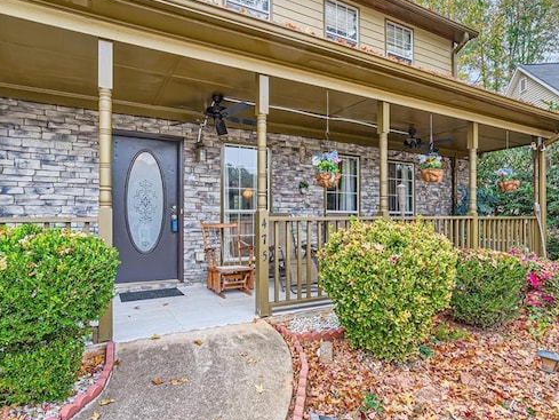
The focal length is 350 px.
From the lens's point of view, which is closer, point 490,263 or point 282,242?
point 490,263

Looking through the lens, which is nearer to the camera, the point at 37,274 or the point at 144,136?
the point at 37,274

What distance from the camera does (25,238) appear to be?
2.18 m

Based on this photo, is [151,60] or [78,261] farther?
[151,60]

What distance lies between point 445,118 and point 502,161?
8500 mm

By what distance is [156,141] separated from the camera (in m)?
4.98

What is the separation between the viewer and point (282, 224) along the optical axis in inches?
209

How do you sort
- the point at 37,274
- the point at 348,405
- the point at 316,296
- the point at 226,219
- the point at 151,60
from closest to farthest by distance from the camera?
the point at 37,274 → the point at 348,405 → the point at 151,60 → the point at 316,296 → the point at 226,219

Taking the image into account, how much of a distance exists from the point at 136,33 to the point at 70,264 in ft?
6.64

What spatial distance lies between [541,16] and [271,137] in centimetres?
1839

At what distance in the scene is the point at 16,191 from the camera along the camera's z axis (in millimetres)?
4071

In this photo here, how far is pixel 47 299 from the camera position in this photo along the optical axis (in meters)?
1.99

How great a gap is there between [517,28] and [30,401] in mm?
22084

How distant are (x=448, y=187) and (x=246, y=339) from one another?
691 cm

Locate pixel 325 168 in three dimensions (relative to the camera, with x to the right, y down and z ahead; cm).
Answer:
(55, -50, 425)

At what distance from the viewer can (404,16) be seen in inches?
267

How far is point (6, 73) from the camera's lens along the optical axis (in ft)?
11.9

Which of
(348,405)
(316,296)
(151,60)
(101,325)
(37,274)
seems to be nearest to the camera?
(37,274)

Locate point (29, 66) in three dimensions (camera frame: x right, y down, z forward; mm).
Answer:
(-2513, -1433, 3463)

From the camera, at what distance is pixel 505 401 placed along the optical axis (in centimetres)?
263

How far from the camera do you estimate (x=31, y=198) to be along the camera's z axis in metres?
4.15

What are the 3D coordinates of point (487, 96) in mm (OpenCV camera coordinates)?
(3036, -1652, 5146)

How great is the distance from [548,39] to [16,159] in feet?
72.8
